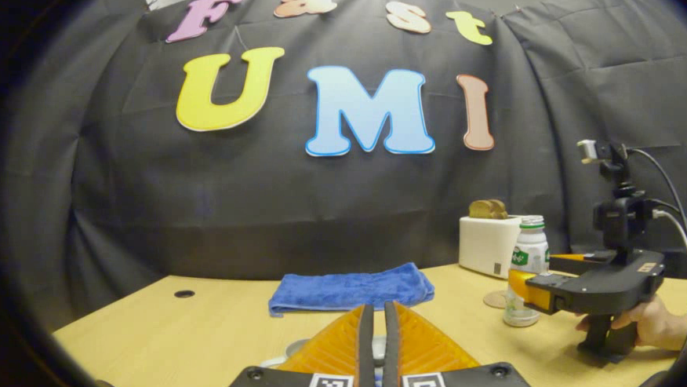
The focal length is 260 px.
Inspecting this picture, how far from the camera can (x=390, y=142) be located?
27.96 inches

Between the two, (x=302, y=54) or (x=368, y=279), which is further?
(x=302, y=54)

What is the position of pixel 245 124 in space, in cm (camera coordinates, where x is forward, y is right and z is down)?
(67.1, -29.2, -22.7)

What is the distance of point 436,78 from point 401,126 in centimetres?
28.1

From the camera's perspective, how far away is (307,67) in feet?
2.32

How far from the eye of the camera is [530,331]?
26.0 centimetres

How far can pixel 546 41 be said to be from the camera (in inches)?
25.05

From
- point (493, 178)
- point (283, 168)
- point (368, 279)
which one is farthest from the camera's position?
point (493, 178)

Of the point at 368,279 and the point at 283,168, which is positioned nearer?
the point at 368,279

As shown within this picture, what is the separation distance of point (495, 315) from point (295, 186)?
1.949 ft

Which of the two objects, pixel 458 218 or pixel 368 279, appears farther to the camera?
pixel 458 218

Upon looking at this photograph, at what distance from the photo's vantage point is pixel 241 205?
659 millimetres

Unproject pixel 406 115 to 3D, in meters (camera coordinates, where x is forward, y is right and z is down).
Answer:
(0.724, 0.190, -0.278)

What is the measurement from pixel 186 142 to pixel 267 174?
0.30m

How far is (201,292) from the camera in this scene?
22.18 inches

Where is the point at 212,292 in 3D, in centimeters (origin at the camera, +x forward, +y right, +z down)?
(57.2, -36.6, 30.0)

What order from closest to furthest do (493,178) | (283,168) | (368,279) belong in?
(368,279)
(283,168)
(493,178)

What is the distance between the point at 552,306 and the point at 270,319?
483 millimetres

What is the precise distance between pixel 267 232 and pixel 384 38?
849mm

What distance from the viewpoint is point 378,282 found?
565 mm

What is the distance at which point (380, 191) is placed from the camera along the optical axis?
703mm

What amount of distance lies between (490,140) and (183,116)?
1.04m

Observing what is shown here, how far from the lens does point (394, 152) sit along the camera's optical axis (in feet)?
2.33
